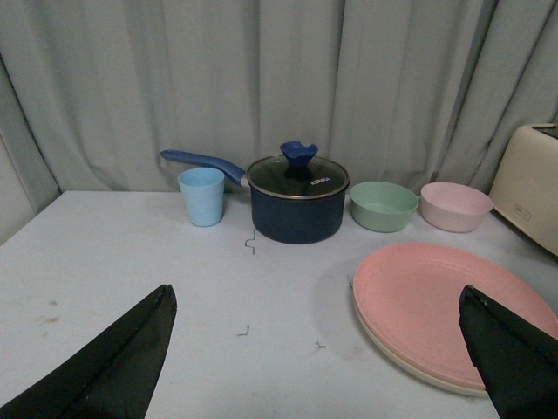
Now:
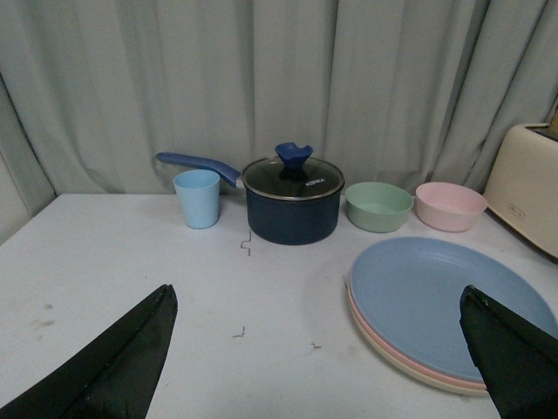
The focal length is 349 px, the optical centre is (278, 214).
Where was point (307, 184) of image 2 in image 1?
[312, 183]
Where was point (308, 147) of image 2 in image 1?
[313, 145]
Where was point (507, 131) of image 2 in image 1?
[514, 131]
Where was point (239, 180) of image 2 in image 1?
[243, 178]
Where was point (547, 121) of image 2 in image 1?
[555, 122]
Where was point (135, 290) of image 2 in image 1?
[140, 287]
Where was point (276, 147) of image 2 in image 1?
[281, 146]
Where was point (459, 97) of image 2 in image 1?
[465, 97]
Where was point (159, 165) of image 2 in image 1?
[164, 163]
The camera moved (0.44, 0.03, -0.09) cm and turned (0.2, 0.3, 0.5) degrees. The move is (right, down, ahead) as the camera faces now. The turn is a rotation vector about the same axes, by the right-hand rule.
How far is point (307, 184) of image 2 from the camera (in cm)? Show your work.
Same point in image 1: (312, 183)
Lens distortion: small
Without the rotation = (312, 183) rotated by (-0.2, -0.3, -0.5) degrees = (310, 184)
Disparity in x = 310 - 307 = 3 px, too small to triangulate
Estimated depth ≈ 53.4 cm
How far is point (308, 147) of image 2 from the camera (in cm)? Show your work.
Same point in image 1: (313, 145)
Lens distortion: small
Without the rotation = (313, 145) rotated by (-0.2, -0.3, -0.5) degrees = (311, 146)
Disparity in x = 311 - 308 = 3 px, too small to triangulate
Estimated depth ≈ 55.5 cm
